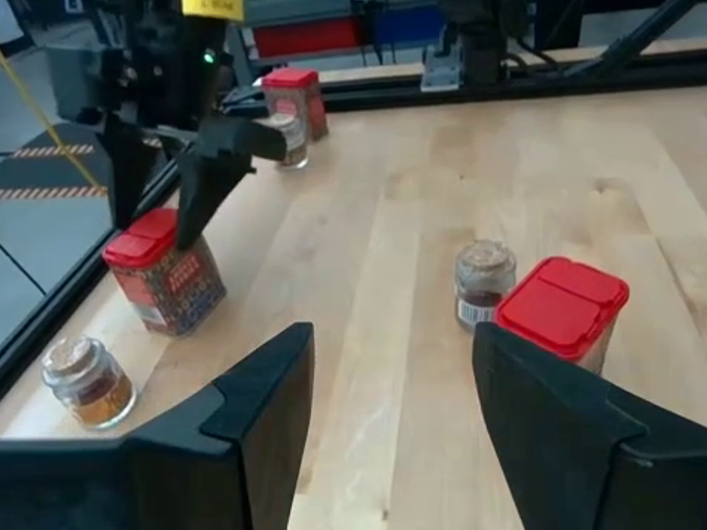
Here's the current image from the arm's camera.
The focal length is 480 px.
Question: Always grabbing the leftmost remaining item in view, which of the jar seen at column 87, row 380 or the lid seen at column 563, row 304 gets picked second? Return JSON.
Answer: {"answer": "the lid"}

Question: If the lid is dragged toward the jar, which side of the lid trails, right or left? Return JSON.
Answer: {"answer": "right"}

